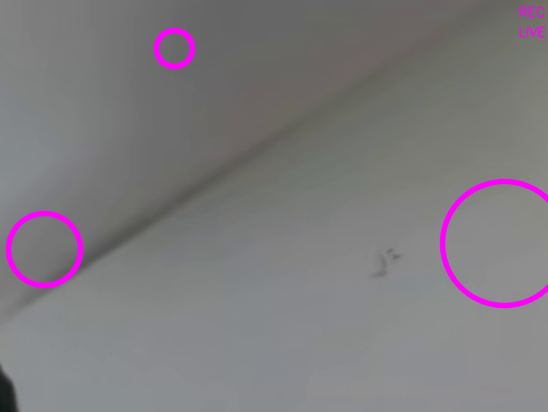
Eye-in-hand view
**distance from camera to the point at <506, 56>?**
about 5.5 inches

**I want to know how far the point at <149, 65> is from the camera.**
about 5.1 inches

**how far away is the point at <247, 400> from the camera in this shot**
about 5.8 inches

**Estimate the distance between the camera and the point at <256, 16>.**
about 5.2 inches

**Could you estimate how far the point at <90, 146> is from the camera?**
about 5.2 inches

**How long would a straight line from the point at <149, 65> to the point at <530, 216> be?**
about 2.2 inches

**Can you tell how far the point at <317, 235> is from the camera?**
about 5.6 inches

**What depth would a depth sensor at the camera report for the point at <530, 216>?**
about 5.8 inches

